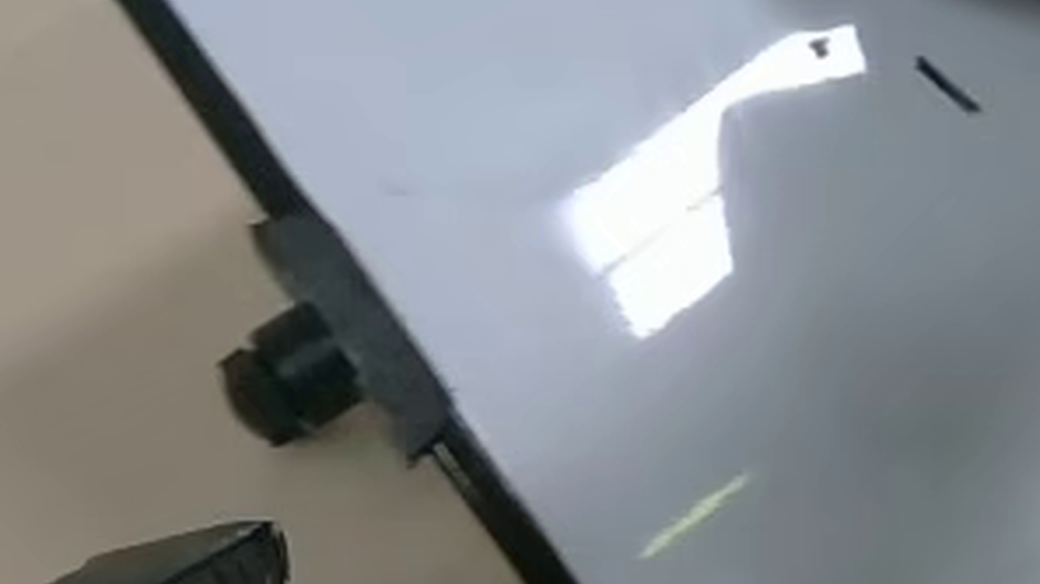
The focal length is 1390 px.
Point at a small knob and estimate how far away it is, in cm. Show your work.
Location: (285, 361)
Edges: (233, 412), (337, 347)
Size in the image = sqrt((337 - 233)^2 + (412 - 347)^2) = 123 px
True size ≈ 1.3 cm
Depth = focal length * true size / size in the image = 1390 * 1.3 / 123 = 14.7 cm
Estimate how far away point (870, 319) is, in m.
0.169
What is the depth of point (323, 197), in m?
0.157
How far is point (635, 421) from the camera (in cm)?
16.1
